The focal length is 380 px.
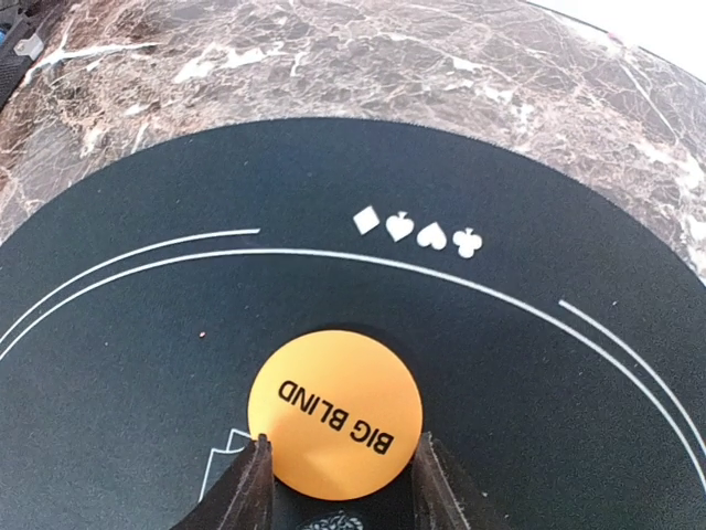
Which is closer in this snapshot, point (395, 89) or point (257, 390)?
point (257, 390)

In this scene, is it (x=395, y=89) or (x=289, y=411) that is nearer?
(x=289, y=411)

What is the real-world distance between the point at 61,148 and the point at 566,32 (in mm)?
262

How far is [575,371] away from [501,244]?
4.7 cm

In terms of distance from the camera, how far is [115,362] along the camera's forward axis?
112 mm

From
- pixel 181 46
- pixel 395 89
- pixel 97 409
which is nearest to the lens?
pixel 97 409

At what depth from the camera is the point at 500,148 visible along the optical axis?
0.12m

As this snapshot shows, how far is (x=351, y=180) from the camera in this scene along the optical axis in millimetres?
124

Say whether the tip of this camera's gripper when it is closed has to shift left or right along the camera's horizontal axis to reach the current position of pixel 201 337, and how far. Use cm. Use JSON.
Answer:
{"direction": "left", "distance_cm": 4.5}

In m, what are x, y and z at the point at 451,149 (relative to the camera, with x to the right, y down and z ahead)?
(0.038, -0.041, 0.124)

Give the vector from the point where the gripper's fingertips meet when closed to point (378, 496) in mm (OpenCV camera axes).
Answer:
(10, 14, 0)

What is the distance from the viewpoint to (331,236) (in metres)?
0.12

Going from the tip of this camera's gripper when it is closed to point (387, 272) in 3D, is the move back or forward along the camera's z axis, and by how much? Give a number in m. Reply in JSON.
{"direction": "forward", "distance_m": 0.020}

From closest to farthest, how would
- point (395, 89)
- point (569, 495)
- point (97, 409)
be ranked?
point (569, 495) < point (97, 409) < point (395, 89)

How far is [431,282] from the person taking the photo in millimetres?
111

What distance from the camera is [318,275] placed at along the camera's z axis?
0.377 ft

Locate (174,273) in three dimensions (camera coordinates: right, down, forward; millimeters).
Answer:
(-57, 3, 119)

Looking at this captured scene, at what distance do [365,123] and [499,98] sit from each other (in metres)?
0.06

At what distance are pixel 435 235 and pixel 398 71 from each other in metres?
0.07

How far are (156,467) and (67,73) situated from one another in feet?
0.73

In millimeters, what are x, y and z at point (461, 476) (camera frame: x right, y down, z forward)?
(26, 46, 71)

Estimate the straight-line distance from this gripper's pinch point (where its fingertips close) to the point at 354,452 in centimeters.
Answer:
0.3

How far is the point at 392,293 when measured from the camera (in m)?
0.11

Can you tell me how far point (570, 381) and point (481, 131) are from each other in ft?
0.30

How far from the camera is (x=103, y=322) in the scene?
116mm

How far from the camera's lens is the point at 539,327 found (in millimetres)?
104

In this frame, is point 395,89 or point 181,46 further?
point 181,46
